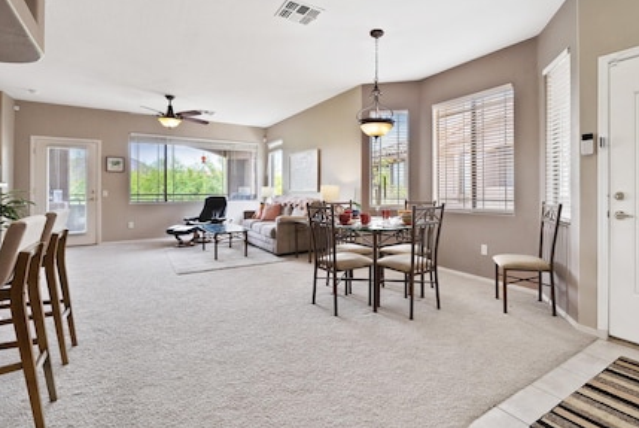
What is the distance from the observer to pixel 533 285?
3437 mm

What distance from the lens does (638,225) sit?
85.6 inches

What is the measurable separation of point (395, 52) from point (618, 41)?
2206 mm

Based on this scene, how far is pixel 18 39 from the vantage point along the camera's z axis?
2.66 metres

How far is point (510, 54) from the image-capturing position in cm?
352

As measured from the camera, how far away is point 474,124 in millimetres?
4000

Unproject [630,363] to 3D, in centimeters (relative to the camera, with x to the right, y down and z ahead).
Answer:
(201, 95, 206)

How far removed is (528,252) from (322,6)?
3.25 m

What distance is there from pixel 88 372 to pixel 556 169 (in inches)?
155

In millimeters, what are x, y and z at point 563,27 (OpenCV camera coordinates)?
(2131, -1624, 2620)

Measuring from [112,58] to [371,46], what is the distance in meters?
3.25

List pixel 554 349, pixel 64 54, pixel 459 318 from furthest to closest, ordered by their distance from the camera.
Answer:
pixel 64 54 > pixel 459 318 > pixel 554 349

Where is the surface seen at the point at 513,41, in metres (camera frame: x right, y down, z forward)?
(2.14, -1.91, 3.39)

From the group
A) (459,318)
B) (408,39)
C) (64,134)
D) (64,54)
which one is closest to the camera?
(459,318)

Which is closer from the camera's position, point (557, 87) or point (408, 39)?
point (557, 87)

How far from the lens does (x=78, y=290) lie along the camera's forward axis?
13.5ft

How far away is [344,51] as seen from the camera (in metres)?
3.87

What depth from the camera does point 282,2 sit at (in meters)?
2.89

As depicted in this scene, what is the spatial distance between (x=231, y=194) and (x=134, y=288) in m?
4.79

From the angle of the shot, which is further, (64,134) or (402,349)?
(64,134)

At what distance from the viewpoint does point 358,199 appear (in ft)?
17.4

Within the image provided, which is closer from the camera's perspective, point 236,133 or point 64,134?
point 64,134

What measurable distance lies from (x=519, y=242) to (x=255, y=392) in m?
3.10
